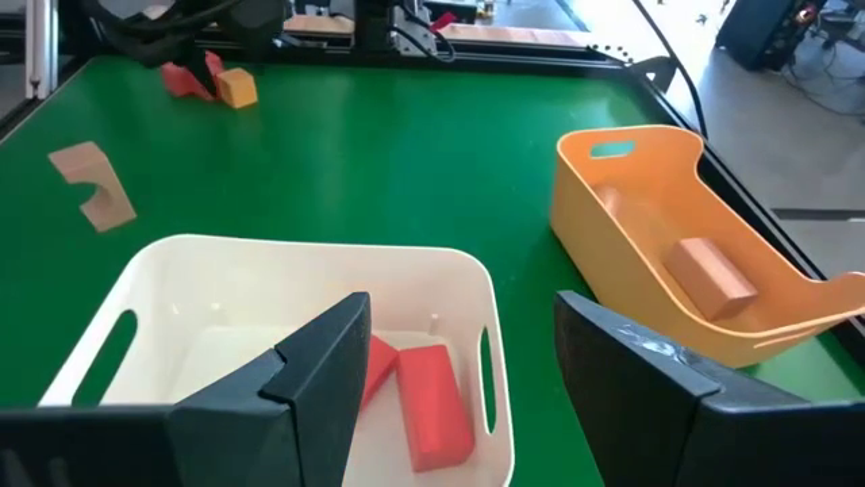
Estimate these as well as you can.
1. If a right-to-left scan line sweeps across the photo, does it pass the gripper before or after the tan block at <710, 275>?
after
2. Relative to the tan block at <710, 275>, is steering to the left a move away from or toward it?
away from
